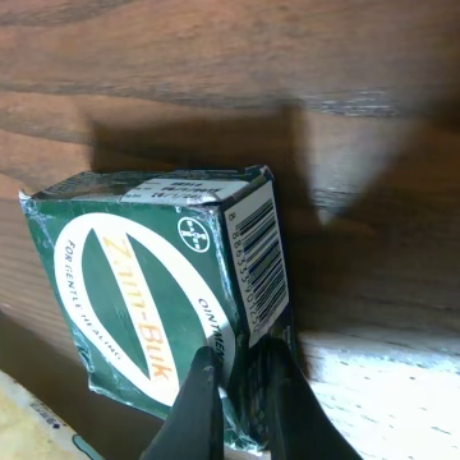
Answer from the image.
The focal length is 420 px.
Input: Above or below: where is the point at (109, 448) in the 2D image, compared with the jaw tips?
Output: Below.
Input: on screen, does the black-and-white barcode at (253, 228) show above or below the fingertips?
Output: Above.
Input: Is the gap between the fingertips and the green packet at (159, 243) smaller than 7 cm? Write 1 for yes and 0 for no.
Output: 1
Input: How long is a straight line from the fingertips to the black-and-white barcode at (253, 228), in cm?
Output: About 3.9 cm.
